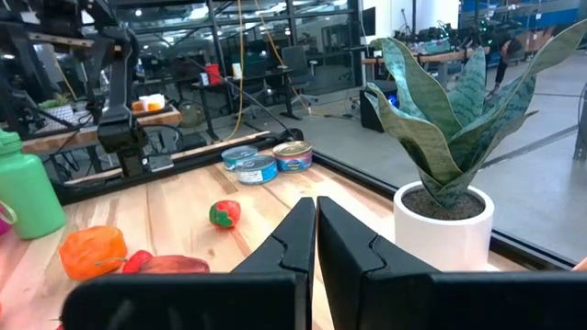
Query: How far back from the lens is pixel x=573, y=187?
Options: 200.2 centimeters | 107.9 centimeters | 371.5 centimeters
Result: 200.2 centimeters
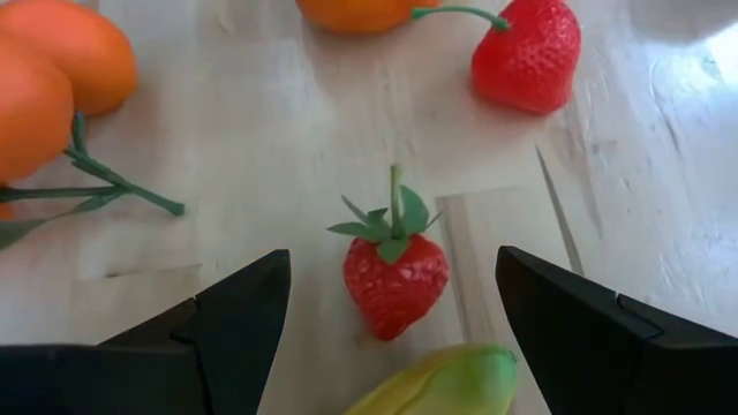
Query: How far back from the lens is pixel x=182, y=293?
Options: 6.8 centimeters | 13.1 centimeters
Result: 13.1 centimeters
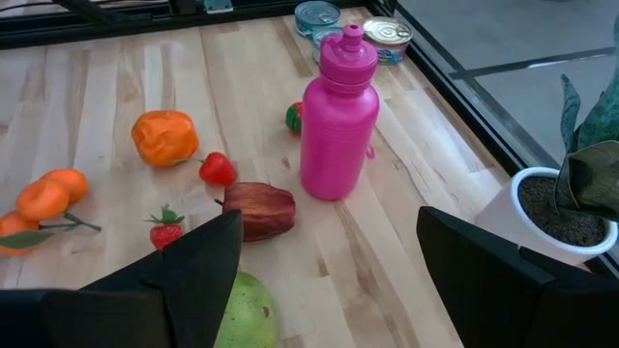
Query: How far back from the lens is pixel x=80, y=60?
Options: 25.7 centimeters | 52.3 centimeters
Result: 52.3 centimeters
